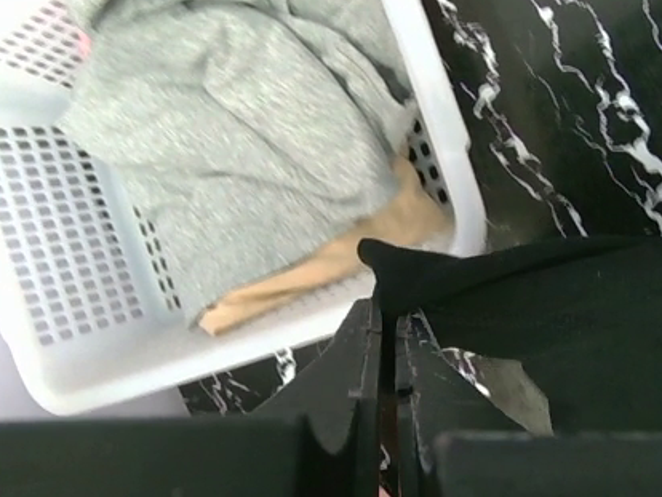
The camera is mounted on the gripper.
The surface at 327,47 appears at a camera distance of thirty-four centimetres.
The estimated distance from the surface at 24,365 to the surface at 151,398 is twelve centimetres.
distance from the surface at 159,222 to the surface at 327,47 is roughly eighteen centimetres
The distance from the surface at 101,42 to the surface at 319,165 is fifteen centimetres.
